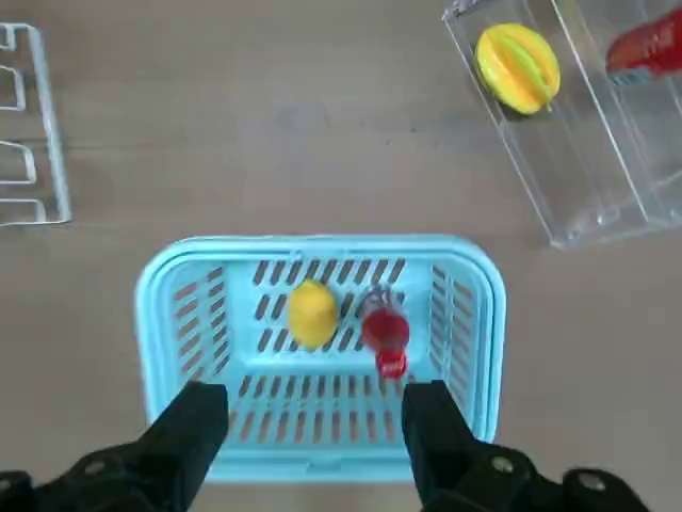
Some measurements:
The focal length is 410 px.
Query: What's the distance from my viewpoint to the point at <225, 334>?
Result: It's roughly 51.9 cm from the lens.
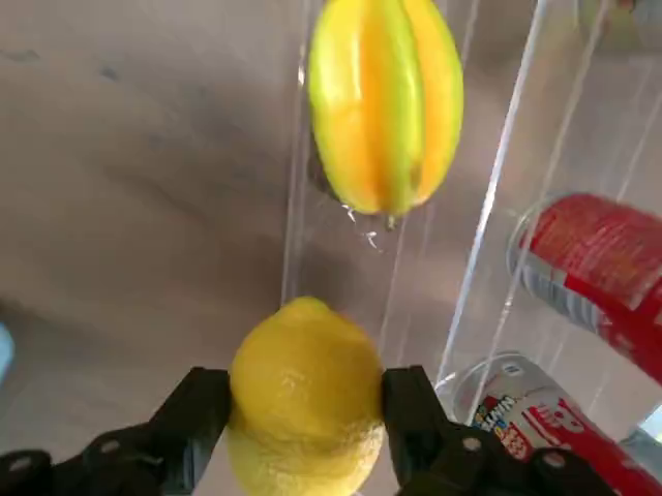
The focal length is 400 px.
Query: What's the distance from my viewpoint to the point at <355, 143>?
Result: It's roughly 17.3 cm from the lens.
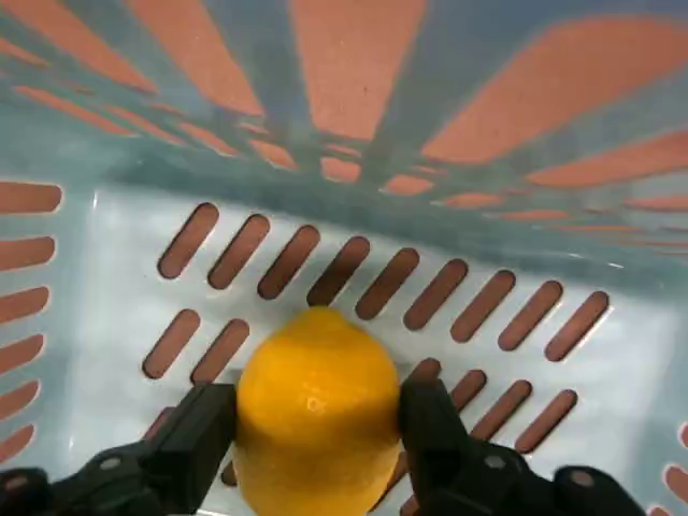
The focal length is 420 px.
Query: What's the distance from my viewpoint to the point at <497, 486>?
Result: It's roughly 8.7 cm from the lens.
